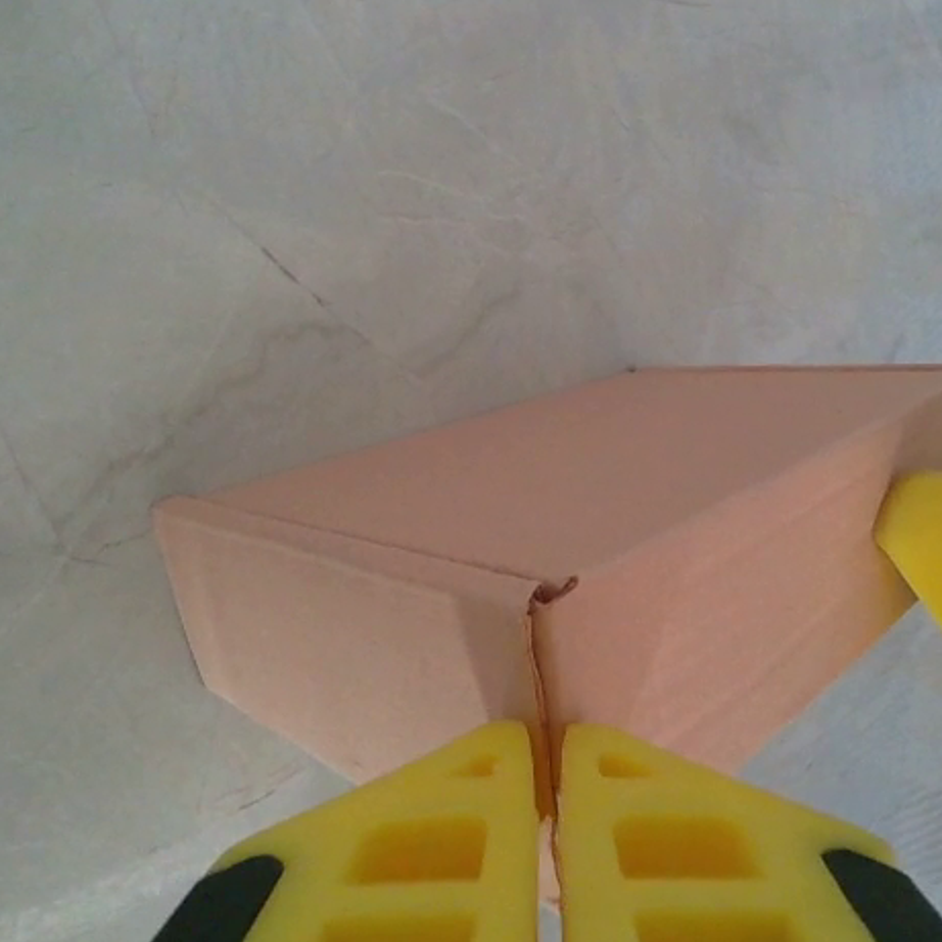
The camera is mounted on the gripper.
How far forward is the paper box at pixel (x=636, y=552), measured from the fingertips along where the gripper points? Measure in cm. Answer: 1.7cm
